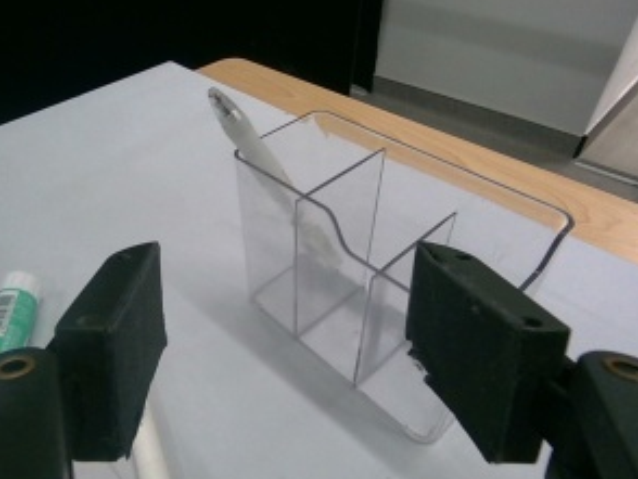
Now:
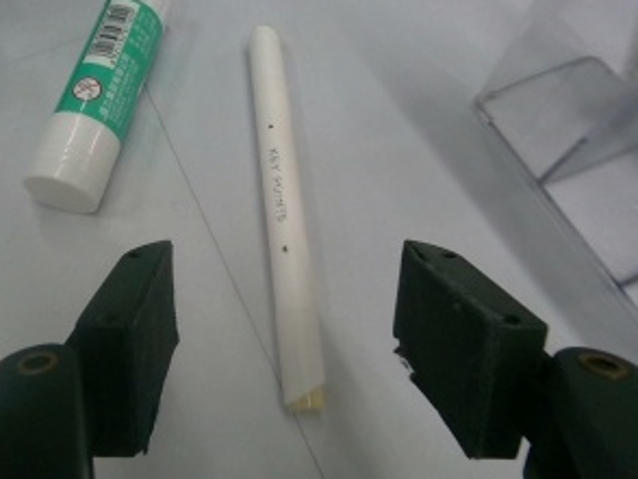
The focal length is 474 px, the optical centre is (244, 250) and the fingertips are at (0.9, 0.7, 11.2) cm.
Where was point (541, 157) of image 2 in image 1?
[293, 321]
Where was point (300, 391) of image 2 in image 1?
out of view
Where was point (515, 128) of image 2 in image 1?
[274, 308]
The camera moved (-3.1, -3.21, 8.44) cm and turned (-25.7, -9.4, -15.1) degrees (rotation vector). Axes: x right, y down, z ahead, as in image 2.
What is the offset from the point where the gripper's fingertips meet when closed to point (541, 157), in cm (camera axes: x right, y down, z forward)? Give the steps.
Same point in image 1: (293, 321)
Lens distortion: small
With the camera's turn undone = (293, 321) rotated by (25.7, 9.4, 15.1) degrees = (384, 127)
Parallax in x = 384 - 541 = -157 px
Pixels from centre = 384 - 244 = 140 px
Depth = (focal length × move right - pixels from centre × move ahead) / parallax = (474 × (-3.1) - 140 × 8.44) / (-157) = (-1469.4 - 1181.6) / (-157) = -2651 / (-157) = 16.9 cm
Right of the camera = (x - centre x) × depth / focal length = (541 - 244) × 16.9 / 474 = 10.6 cm
Down from the camera = (y - centre y) × depth / focal length = (157 - 250) × 16.9 / 474 = -3.3 cm
From the fingertips = (right, down, depth) - fingertips = (10.6, -3.3, 16.9) - (0.9, 0.7, 11.2) = (9.7, -4.0, 5.7) cm
Would closing now pinch that exact spot? no
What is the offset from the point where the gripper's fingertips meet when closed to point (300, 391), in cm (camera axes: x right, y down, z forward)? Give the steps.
Same point in image 1: out of view, so can't triangulate
Depth ≈ 13.3 cm
Right of the camera = (x - centre x) × depth / focal length = (300 - 244) × 13.3 / 474 = 1.6 cm
Down from the camera = (y - centre y) × depth / focal length = (391 - 250) × 13.3 / 474 = 4.0 cm
From the fingertips = (right, down, depth) - fingertips = (1.6, 4.0, 13.3) - (0.9, 0.7, 11.2) = (0.7, 3.3, 2.1) cm
Would closing now pinch that exact spot? no
